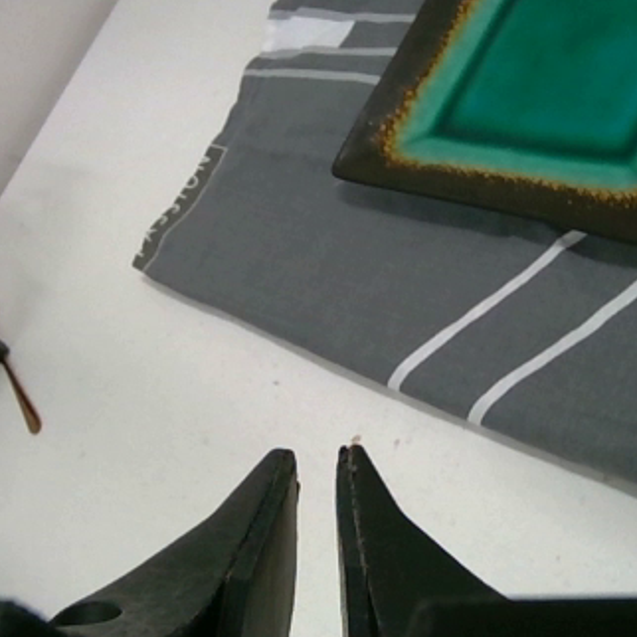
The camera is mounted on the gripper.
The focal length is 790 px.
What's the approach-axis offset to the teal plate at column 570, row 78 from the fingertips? 0.279 m
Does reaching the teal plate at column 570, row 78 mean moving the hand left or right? Right
